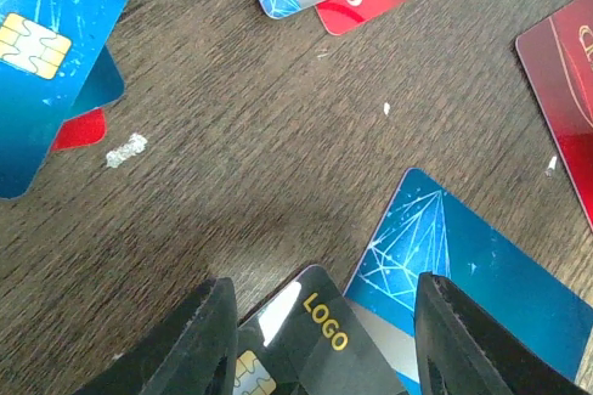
(1) After a left-right flip of the picture, where would the black VIP card at (311, 365) sit relative to the red VIP card at (576, 55): right or left?
(a) left
(b) right
Solution: (b) right
(2) If your gaze crosses the photo side to side and lands on the red VIP card at (576, 55) earlier than the black VIP card at (311, 365), which edge is it heading toward, left or right?
(a) right
(b) left
Solution: (b) left
(3) Suppose the wrist-camera picture is spun 180 degrees. Of the red VIP card at (576, 55) or the black VIP card at (311, 365), which ends up closer to the image's bottom?
(a) the red VIP card
(b) the black VIP card
Solution: (a) the red VIP card
(4) Suppose scene points in front of the lens get negative z values. Which object's z is the minimum of the two, the black VIP card at (311, 365) or the red VIP card at (576, 55)?
(a) the red VIP card
(b) the black VIP card
Solution: (a) the red VIP card
